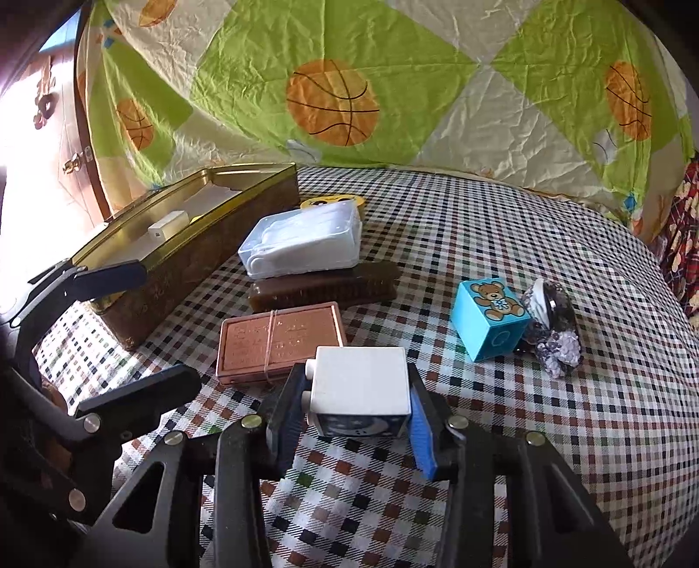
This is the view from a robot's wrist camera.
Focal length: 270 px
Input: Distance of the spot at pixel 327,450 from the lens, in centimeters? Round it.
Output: Depth: 11 centimeters.
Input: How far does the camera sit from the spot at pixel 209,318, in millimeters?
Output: Its depth is about 180 millimeters.
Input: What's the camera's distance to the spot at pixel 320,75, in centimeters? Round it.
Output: Its depth is about 31 centimeters.
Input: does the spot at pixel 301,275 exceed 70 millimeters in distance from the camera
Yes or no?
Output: yes
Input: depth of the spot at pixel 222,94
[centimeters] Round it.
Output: The spot at pixel 222,94 sits about 35 centimeters away.
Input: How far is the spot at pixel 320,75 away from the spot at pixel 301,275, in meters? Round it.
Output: I'd say 0.37 meters.
